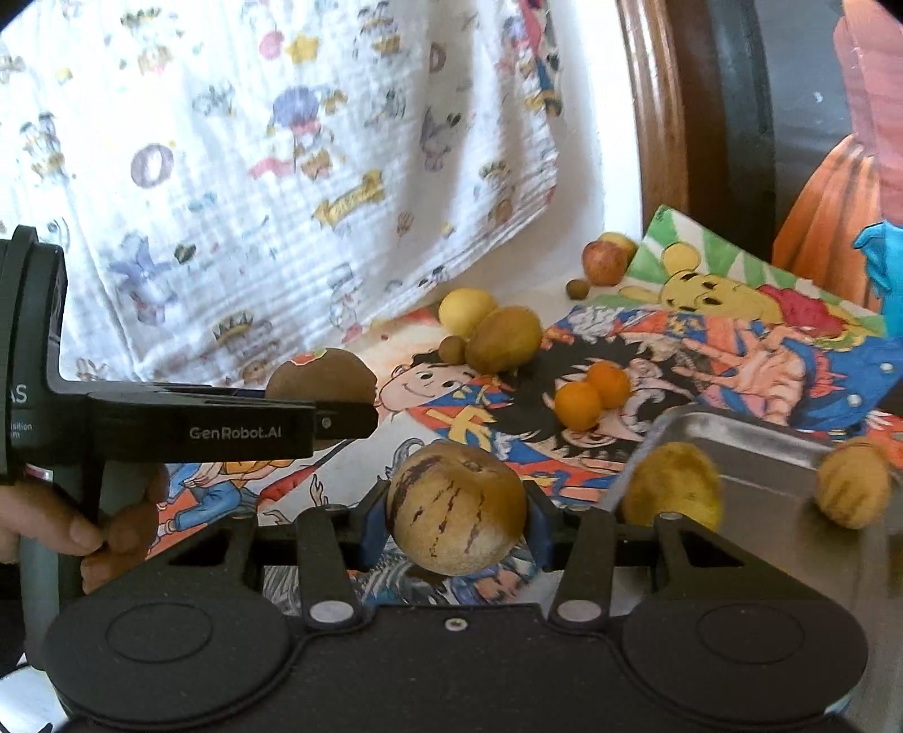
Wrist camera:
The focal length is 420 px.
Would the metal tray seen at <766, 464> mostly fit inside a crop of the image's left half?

No.

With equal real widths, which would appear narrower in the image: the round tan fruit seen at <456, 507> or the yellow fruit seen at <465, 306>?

The yellow fruit.

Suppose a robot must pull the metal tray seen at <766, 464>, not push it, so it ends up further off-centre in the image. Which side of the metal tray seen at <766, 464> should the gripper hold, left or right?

Right.

